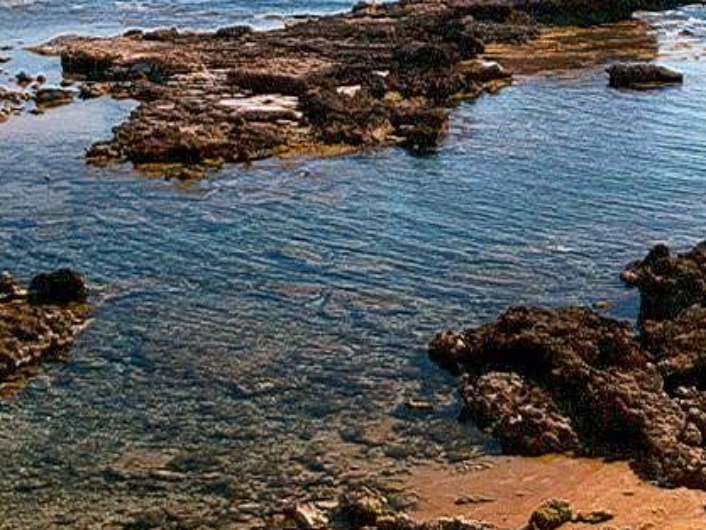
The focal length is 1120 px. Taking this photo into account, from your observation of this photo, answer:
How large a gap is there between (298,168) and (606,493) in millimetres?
21116

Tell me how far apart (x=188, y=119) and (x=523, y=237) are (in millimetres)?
16295

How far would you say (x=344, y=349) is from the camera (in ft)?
73.4

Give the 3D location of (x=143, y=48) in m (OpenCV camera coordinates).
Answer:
(-10.40, -10.72, 55.45)

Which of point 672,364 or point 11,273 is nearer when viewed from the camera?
point 672,364

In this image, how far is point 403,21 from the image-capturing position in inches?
2507

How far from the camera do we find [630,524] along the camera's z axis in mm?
16446

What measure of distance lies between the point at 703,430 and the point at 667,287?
20.6 ft

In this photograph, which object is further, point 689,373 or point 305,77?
point 305,77

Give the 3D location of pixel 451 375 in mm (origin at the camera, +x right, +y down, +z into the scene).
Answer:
(1852, 2085, 21335)

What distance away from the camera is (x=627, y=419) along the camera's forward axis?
19011mm

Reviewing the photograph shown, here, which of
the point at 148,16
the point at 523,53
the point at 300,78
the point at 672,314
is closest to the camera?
the point at 672,314

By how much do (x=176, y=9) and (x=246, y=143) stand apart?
42.1 metres

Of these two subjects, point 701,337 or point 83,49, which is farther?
point 83,49

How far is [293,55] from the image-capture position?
53.3m

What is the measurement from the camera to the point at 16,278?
2620 cm

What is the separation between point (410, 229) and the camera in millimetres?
30284

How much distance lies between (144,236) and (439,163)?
39.0 feet

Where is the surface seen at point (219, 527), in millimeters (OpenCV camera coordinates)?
(-1973, 3866, 16421)

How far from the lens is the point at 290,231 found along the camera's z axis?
3004cm

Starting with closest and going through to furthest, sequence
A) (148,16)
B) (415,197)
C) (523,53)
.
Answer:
(415,197)
(523,53)
(148,16)

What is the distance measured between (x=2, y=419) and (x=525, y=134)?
26.6m

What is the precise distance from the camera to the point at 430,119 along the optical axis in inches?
1631
